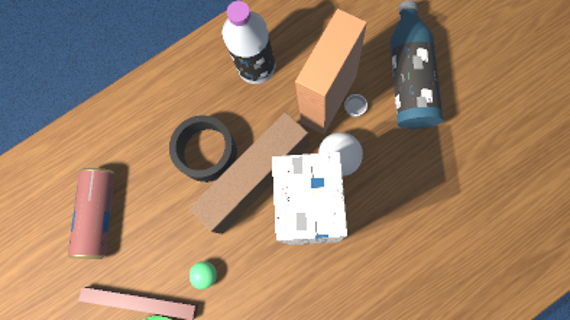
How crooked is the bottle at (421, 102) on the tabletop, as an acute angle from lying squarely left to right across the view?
88°.

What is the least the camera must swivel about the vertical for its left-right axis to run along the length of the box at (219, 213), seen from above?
46°.

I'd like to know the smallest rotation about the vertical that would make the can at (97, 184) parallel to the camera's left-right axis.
89°.

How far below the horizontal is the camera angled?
78°.

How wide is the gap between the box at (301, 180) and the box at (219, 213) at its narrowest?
19 mm.

